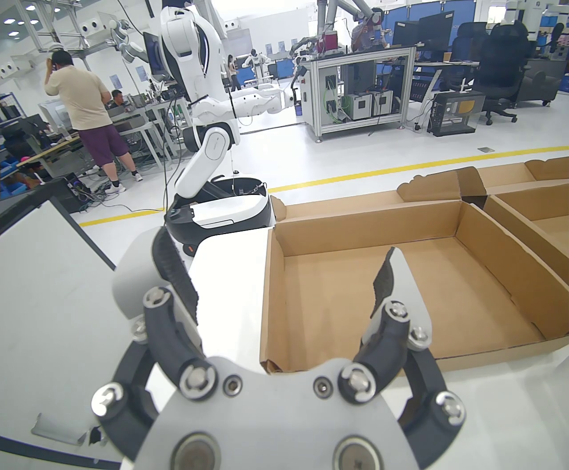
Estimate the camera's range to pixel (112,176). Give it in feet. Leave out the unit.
8.9

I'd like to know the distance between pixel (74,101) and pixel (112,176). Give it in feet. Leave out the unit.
3.1

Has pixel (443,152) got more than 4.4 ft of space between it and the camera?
yes

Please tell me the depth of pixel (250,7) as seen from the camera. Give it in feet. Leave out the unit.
12.5

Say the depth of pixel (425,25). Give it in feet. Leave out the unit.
7.0

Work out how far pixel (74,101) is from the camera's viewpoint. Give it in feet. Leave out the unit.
6.5

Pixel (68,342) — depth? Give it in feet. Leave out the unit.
1.2

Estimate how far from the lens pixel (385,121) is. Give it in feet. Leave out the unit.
9.1

